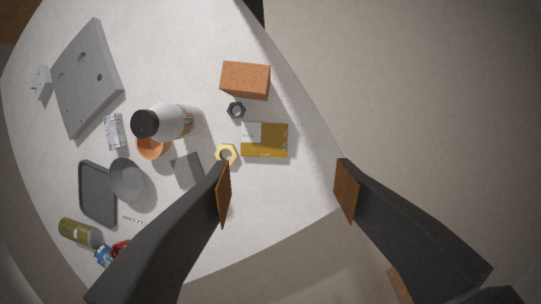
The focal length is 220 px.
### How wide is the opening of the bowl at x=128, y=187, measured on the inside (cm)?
8.6

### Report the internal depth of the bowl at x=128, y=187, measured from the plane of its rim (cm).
2.4

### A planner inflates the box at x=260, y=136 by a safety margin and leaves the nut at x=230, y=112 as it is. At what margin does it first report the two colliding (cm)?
0.5

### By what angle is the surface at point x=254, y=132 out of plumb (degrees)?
90

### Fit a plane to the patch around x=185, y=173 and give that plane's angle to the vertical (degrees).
90

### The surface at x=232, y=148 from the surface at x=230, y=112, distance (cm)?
5.5

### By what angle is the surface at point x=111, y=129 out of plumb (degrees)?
89

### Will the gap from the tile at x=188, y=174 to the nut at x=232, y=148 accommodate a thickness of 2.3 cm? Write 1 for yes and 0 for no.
1

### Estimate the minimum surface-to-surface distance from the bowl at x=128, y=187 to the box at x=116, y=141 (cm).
1.8

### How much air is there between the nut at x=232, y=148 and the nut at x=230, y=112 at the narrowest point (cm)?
4.0

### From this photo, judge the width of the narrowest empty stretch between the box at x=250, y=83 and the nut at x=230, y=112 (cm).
0.7

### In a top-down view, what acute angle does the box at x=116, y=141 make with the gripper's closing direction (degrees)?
79

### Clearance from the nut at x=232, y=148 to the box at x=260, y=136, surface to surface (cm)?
0.5

